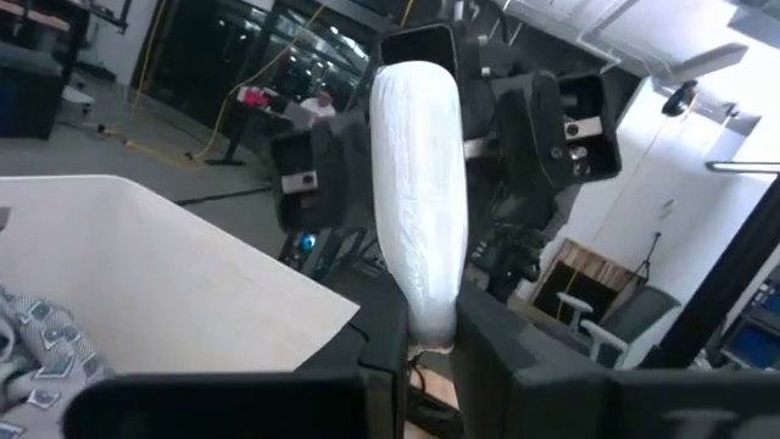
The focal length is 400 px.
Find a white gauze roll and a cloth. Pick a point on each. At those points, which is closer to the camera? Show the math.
White gauze roll: at (418, 162), depth ≈ 9.5 cm
Cloth: at (53, 365), depth ≈ 27.3 cm
Comparison: 9.5 < 27.3
Closer: white gauze roll
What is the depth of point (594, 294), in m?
4.366
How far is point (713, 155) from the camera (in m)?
3.802
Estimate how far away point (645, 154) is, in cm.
399.7
